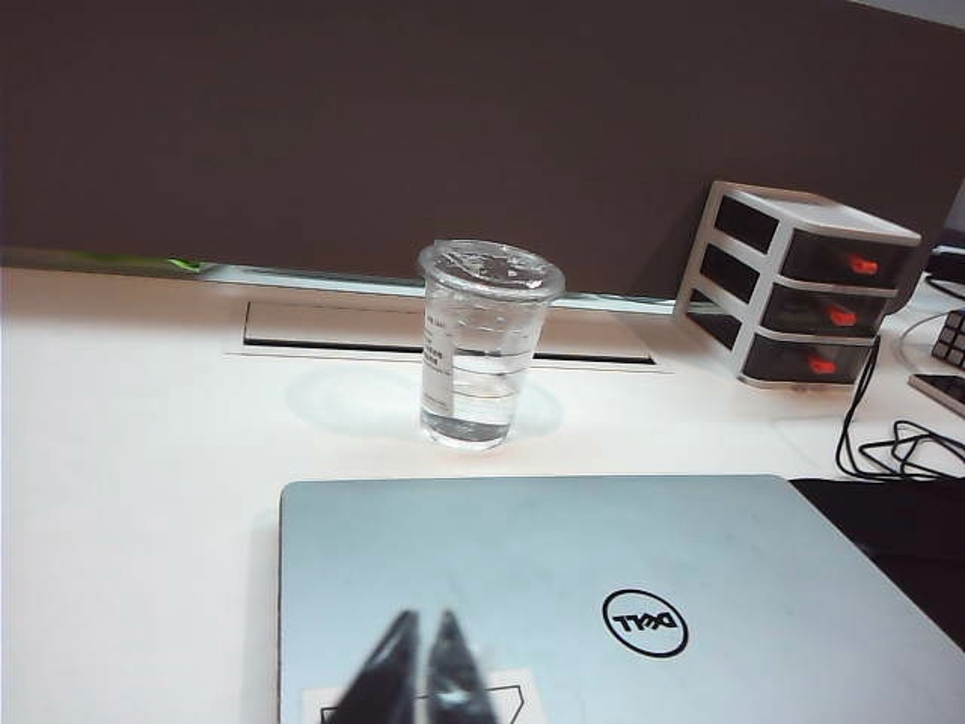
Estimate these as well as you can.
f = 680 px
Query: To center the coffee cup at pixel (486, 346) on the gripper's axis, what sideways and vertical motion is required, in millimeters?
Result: right by 1 mm; down by 115 mm
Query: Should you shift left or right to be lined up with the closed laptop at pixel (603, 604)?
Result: right
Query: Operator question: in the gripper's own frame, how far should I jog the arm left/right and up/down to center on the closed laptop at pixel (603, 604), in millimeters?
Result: right by 59 mm; down by 175 mm
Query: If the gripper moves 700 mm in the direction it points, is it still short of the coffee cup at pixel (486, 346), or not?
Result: nope
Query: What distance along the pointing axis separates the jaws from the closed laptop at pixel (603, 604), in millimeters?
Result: 163 mm
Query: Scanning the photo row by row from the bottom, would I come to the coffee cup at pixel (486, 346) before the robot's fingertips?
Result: nope
